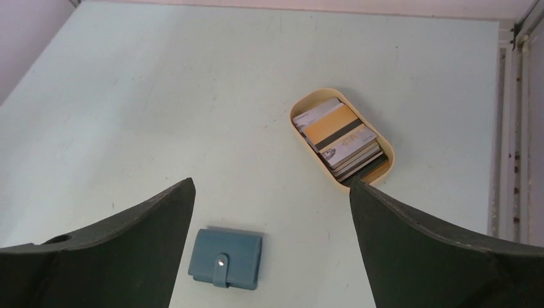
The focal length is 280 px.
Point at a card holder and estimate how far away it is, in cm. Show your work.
Pixel: (225, 258)
Edges: (221, 287), (228, 232)
Span in pixels = √((228 - 221)² + (287 - 232)²) = 55 px
Actual span ≈ 8.0 cm
Distance from the camera = focal length · actual span / span in pixels = 280 · 8.0 / 55 = 40.7 cm
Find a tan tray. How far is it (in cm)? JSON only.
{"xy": [323, 94], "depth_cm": 48.6}
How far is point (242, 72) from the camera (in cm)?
59.4
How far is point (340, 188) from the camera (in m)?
0.409
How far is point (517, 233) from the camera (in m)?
0.382
